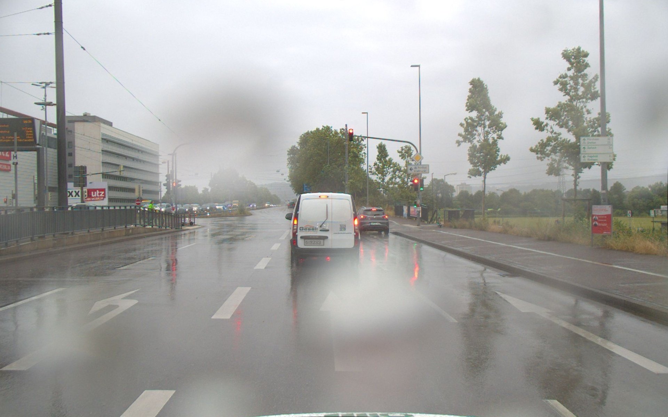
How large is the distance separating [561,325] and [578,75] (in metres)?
17.9

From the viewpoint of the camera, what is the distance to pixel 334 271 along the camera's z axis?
44.7 feet

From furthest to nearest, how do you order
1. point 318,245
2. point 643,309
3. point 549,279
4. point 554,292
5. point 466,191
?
point 466,191 > point 318,245 > point 549,279 > point 554,292 > point 643,309

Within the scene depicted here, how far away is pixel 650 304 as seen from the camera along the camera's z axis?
8.14 metres

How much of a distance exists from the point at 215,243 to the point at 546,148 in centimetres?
4777

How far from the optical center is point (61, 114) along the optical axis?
19.6 meters

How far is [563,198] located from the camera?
2176 centimetres

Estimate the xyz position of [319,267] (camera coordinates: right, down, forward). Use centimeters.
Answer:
(-48, 143, 1355)

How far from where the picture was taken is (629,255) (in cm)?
1434

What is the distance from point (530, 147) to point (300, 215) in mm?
12240

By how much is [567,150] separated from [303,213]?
12566 mm

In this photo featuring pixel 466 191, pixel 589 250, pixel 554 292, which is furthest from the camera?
pixel 466 191

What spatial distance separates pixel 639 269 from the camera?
11.7 meters

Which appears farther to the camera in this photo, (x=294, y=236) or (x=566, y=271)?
(x=294, y=236)

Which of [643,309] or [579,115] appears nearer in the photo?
[643,309]

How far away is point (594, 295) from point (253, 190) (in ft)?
25.8

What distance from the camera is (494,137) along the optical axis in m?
33.8

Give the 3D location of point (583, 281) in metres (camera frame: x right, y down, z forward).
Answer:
(4.59, 1.37, 10.57)

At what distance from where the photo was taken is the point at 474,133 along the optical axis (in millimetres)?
33276

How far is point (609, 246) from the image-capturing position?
54.7 feet

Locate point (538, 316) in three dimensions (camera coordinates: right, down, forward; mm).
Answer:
(2782, 1485, 7859)

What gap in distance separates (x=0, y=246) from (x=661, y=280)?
1585 cm

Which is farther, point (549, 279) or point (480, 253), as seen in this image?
point (480, 253)
